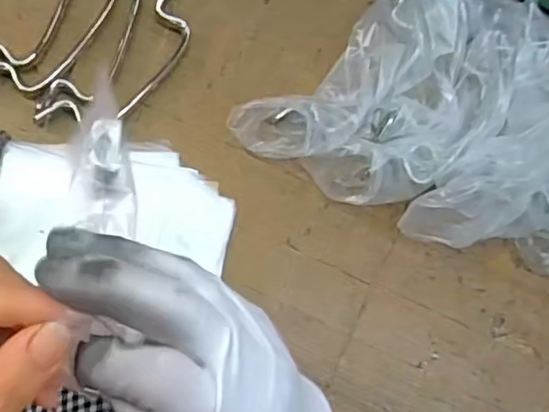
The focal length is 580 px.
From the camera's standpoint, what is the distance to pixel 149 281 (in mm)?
193

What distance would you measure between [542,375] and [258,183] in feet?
0.755

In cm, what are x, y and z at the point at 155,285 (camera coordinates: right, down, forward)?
(-4.1, 2.7, 19.3)

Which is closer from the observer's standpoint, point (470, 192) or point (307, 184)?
point (470, 192)

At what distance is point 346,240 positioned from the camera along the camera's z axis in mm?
400

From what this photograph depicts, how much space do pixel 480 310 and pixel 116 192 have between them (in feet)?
0.873

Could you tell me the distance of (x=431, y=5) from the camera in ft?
1.385

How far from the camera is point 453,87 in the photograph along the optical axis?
1.360ft

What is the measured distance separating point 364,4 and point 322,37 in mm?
38

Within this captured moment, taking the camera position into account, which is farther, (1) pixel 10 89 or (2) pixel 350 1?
(2) pixel 350 1

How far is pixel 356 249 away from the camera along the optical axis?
40.2 cm

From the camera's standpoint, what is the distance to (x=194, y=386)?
0.188 metres

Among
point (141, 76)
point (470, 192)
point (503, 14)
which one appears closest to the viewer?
point (470, 192)

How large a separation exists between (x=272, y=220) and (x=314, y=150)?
0.052 metres

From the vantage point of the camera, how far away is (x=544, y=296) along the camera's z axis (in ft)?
1.381

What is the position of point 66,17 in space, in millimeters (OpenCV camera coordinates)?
(-139, -125, 385)

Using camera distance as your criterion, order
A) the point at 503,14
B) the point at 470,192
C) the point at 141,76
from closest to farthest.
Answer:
the point at 470,192
the point at 141,76
the point at 503,14

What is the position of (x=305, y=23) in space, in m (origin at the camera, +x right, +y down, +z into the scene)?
(0.018, -0.124, 0.421)

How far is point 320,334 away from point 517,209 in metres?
0.142

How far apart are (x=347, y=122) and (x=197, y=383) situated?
24.7 cm

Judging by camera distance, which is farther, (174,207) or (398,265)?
(398,265)

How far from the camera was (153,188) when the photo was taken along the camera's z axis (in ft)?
1.197

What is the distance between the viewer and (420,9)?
0.421 meters
